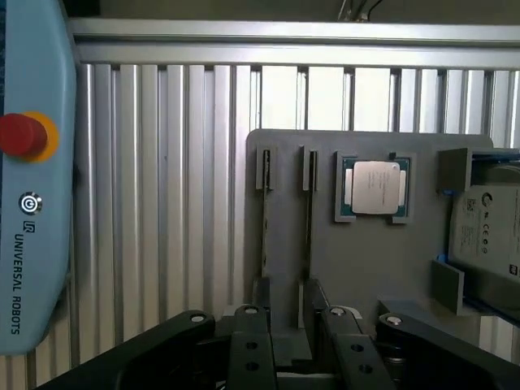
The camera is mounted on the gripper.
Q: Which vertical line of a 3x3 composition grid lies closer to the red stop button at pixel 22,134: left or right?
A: left
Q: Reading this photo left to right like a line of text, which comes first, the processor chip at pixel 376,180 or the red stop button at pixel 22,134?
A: the red stop button
